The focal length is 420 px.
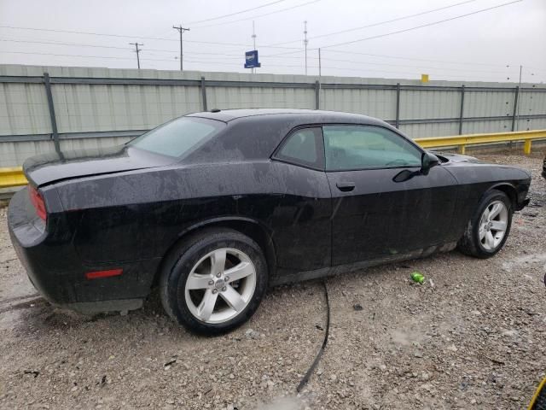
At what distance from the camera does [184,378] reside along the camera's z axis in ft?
8.39

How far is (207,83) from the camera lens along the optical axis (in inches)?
386

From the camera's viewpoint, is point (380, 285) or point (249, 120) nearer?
point (249, 120)

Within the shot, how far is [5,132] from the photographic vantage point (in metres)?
7.81

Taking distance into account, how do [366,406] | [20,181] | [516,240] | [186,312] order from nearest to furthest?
[366,406] → [186,312] → [516,240] → [20,181]

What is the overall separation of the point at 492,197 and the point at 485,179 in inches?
9.0

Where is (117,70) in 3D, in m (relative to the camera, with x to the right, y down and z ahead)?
(-3.17, -2.74, 8.65)

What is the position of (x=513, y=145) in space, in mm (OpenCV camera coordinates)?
(8840, -2183, 15625)

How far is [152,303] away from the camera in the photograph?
135 inches

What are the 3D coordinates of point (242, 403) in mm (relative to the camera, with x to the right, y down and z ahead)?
(-169, 1104, 2363)

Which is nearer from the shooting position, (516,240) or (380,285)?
(380,285)

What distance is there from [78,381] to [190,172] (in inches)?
56.3

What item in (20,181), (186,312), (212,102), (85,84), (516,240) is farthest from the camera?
(212,102)

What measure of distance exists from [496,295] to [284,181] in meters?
2.18

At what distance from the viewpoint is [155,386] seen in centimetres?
249

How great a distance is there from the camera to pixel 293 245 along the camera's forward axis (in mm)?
3146

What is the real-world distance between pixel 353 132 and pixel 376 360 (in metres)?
1.82

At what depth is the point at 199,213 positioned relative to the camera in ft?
8.93

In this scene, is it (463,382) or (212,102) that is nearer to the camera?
(463,382)

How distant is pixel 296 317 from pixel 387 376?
34.2 inches

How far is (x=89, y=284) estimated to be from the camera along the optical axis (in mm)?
2547

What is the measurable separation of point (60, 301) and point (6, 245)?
3.10 meters

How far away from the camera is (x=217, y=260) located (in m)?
2.83
